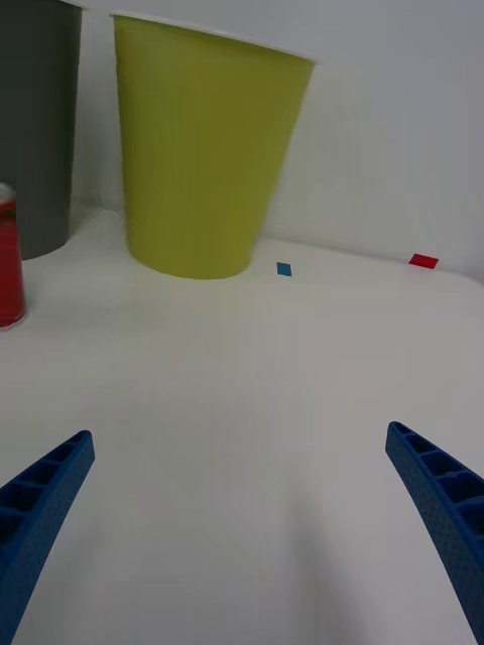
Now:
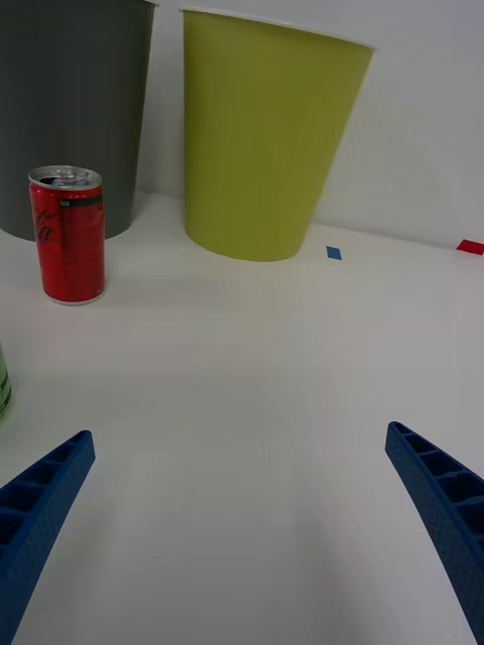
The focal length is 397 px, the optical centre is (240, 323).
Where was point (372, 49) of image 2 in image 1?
[313, 63]
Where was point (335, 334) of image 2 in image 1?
[280, 356]
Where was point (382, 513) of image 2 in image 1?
[319, 563]
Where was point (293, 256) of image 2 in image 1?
[242, 273]
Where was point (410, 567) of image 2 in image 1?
[348, 629]
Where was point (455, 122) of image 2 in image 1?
[402, 138]
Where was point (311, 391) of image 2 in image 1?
[249, 423]
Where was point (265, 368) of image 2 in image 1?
[201, 398]
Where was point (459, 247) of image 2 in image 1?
[411, 261]
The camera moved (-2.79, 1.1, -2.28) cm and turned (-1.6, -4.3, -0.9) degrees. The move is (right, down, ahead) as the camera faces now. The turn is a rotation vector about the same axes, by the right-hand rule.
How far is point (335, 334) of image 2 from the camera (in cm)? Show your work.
Same point in image 1: (280, 356)
Lens distortion: small
Corrected for the turn = (280, 356) rotated by (1.6, 4.3, 0.9) degrees = (310, 346)
Disparity in x = 310 − 335 = -25 px
Pixels from centre = 310 − 240 = 70 px
Depth = (focal length × move right − pixels from centre × move ahead) ÷ disparity = (397 × (-2.79) − 70 × (-2.28)) ÷ (-25) = (-1107.63 − (-159.6)) ÷ (-25) = -948.03 ÷ (-25) = 37.9 cm
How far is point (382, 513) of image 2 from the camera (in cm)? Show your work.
Same point in image 1: (319, 563)
Lens distortion: small
Corrected for the turn = (319, 563) rotated by (1.6, 4.3, 0.9) degrees = (345, 554)
Disparity in y = 554 − 513 = 41 px
Pixels from centre = 554 − 323 = 231 px
Depth = (focal length × move down − pixels from centre × move ahead) ÷ disparity = (397 × 1.1 − 231 × (-2.28)) ÷ 41 = (436.7 − (-526.68)) ÷ 41 = 963.38 ÷ 41 = 23.5 cm
